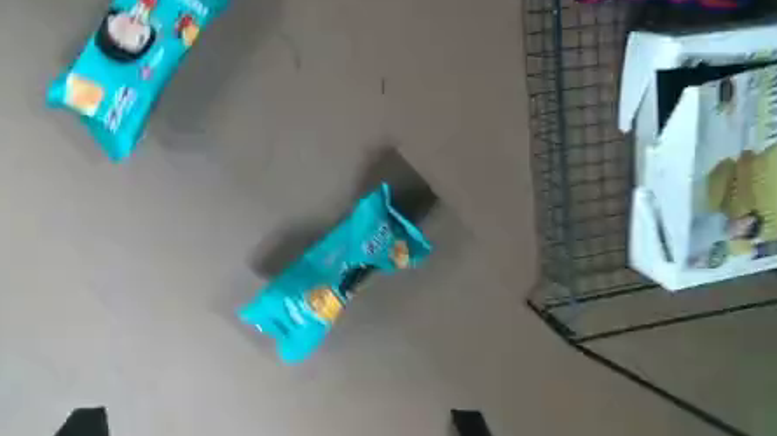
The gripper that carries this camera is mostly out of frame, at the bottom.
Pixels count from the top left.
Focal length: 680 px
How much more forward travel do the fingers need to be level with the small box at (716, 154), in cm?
about 24.3 cm
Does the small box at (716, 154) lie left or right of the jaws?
right
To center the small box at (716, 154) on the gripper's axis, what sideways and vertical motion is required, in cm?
right 23.8 cm, up 4.6 cm
